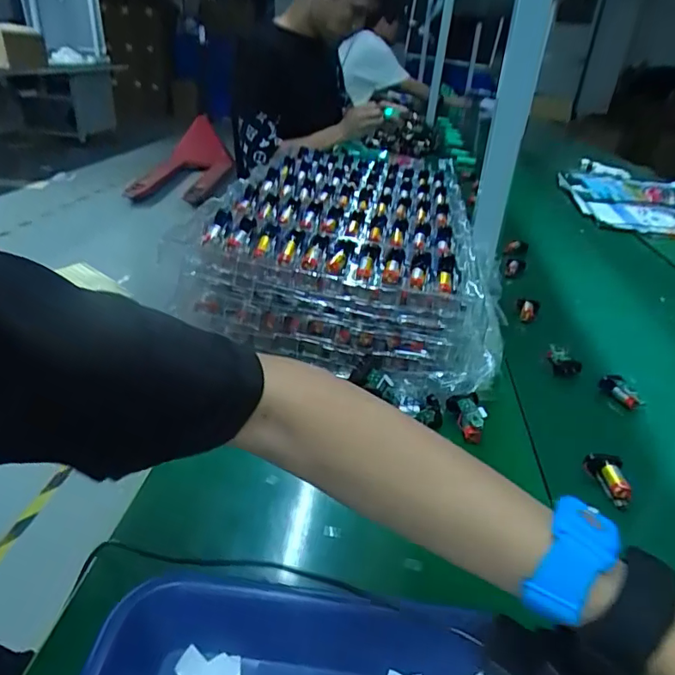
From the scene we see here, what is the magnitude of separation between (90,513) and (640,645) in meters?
0.569

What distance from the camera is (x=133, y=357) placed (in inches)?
9.61

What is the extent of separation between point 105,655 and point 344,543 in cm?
16.9

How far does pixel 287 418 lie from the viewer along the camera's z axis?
0.275 meters

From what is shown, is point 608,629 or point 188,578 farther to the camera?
point 188,578

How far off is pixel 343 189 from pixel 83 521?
0.552 m

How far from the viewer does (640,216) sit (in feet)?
4.316

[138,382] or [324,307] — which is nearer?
[138,382]

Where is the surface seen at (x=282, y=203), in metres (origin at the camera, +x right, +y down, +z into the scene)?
(-0.070, -0.172, 0.647)

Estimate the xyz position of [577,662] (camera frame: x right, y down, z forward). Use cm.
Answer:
(10.9, 14.8, 22.9)

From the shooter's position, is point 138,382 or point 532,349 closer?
point 138,382

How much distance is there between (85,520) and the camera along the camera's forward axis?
1.939 ft

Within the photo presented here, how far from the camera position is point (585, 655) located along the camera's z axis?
230 millimetres

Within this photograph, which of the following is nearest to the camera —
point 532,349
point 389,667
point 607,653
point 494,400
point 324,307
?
point 607,653

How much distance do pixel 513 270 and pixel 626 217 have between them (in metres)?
0.615

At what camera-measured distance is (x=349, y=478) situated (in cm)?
26.9

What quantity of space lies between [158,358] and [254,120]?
1.278m

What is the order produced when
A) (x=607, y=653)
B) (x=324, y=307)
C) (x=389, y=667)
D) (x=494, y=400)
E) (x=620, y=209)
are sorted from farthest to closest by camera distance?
1. (x=620, y=209)
2. (x=494, y=400)
3. (x=324, y=307)
4. (x=389, y=667)
5. (x=607, y=653)

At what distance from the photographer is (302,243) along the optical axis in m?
0.543

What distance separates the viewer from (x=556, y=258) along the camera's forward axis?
3.806ft

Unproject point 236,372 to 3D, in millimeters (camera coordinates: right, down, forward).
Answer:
(-54, 19, 271)

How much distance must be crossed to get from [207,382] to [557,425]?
1.761ft

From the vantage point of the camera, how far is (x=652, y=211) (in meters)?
1.335
